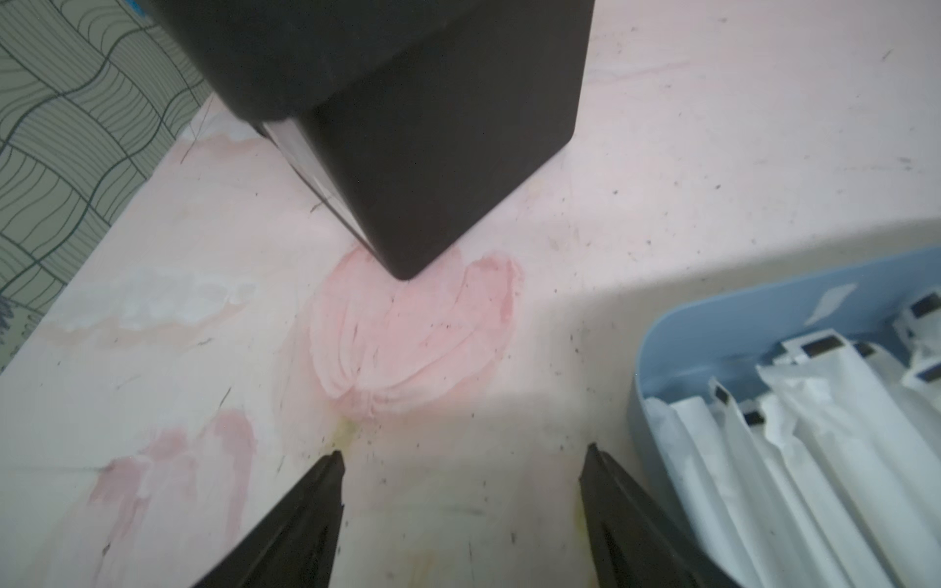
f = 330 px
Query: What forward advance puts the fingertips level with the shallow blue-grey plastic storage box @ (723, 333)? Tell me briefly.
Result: 3.1 cm from the fingertips.
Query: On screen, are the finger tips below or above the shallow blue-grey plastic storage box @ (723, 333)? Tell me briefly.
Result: In the image, the finger tips are below the shallow blue-grey plastic storage box @ (723, 333).
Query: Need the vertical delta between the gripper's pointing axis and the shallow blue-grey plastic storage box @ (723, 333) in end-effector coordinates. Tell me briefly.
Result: 2.4 cm up in the tool frame.
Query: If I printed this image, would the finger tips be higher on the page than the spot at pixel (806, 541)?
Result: Yes.
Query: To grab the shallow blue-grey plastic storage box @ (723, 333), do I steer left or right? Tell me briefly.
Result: My answer: right.
